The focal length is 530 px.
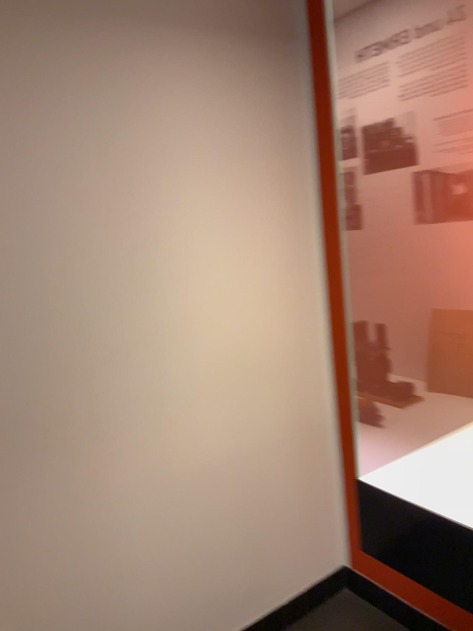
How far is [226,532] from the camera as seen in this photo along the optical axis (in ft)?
5.56

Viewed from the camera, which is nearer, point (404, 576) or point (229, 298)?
point (404, 576)

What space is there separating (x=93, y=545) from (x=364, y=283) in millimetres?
1115

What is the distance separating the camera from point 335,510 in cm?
195

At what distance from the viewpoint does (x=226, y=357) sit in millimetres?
1652

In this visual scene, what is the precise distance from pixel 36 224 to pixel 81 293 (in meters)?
0.20

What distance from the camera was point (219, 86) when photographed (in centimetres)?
157

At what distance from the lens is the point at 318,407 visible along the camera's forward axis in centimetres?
189

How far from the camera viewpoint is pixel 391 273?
1614 mm

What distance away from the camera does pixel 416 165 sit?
148 centimetres

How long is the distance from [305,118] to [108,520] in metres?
1.39

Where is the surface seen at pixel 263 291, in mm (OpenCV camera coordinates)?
(92, -58, 1720)

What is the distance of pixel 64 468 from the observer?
1377mm

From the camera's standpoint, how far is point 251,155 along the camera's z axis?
1658mm

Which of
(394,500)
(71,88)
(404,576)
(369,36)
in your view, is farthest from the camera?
(369,36)

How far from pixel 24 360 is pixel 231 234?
2.31 ft

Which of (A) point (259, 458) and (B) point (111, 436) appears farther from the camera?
(A) point (259, 458)

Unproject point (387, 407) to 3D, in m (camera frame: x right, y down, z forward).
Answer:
(0.49, 0.32, 1.70)

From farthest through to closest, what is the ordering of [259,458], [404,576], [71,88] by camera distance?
1. [259,458]
2. [71,88]
3. [404,576]

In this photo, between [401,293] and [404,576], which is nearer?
[404,576]

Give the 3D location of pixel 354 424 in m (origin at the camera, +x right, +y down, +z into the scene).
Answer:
(0.40, 0.39, 1.79)

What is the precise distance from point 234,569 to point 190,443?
478 millimetres

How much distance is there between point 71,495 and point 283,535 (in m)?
0.80
